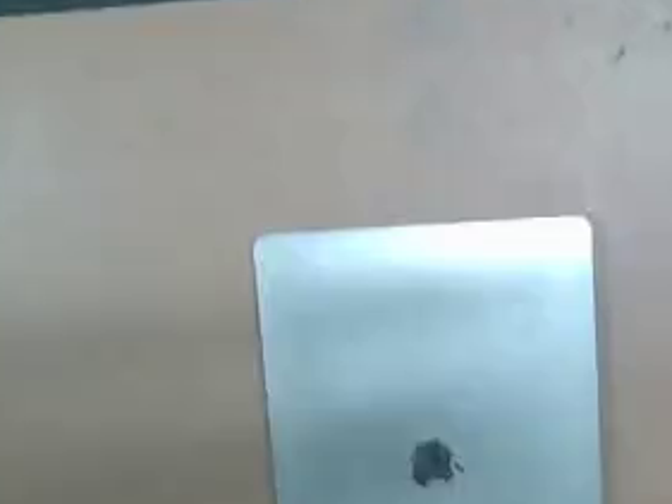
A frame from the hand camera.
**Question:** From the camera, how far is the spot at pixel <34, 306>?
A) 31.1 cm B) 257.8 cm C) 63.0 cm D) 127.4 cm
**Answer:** C)

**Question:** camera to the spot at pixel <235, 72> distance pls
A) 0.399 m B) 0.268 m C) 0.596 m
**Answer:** C)

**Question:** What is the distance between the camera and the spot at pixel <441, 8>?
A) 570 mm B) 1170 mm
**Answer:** A)

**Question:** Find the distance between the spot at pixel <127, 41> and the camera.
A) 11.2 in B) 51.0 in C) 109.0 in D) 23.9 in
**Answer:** D)

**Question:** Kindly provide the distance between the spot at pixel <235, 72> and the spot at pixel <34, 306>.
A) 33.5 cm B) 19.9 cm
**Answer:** B)

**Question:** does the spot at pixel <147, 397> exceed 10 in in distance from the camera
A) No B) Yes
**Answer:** B)

